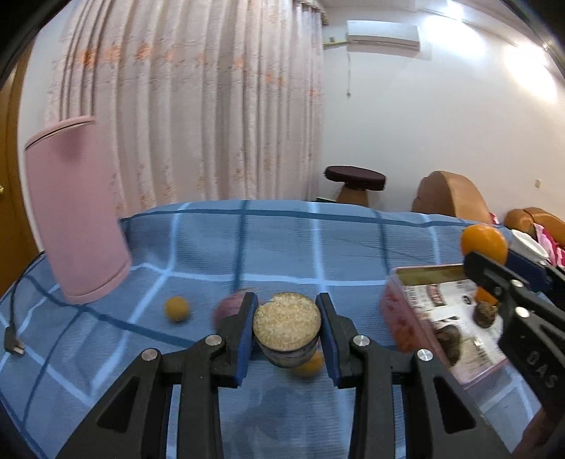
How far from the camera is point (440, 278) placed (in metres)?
0.233

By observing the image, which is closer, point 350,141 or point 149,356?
point 149,356

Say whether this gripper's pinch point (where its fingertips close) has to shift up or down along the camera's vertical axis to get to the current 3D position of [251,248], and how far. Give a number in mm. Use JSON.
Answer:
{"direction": "up", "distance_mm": 27}

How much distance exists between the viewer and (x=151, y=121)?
0.735m

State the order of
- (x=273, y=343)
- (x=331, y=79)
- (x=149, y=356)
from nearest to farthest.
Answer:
(x=149, y=356) → (x=273, y=343) → (x=331, y=79)

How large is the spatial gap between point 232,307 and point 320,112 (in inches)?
97.52

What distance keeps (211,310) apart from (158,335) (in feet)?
0.214

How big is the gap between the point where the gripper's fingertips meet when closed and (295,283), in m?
0.128

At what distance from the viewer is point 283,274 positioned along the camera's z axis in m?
0.267

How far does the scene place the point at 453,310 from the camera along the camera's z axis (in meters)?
0.207

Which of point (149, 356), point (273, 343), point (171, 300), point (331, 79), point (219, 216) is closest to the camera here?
point (149, 356)

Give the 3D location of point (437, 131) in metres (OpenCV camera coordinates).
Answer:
(1.653, -1.200, 1.675)

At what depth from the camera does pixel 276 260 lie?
0.282 m

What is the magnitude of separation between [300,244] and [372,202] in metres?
2.442

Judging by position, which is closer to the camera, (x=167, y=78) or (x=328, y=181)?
(x=167, y=78)

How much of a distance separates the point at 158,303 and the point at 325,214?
0.838 ft

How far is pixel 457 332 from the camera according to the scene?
5.48 inches

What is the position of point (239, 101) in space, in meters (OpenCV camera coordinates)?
(-0.267, -0.837, 1.071)

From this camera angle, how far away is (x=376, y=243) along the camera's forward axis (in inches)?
11.94

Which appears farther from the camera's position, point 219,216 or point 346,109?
point 346,109

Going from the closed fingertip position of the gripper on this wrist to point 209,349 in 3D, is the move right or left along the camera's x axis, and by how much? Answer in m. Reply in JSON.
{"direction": "left", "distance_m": 0.027}

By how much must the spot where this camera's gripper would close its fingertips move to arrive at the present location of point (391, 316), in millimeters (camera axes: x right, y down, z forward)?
(111, 41, 64)

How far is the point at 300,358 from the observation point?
0.318 feet

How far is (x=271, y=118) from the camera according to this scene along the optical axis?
57.51 inches

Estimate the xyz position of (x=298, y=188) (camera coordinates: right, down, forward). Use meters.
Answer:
(0.153, -0.571, 2.229)

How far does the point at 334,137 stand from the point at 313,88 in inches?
26.08

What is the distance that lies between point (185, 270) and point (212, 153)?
105.3cm
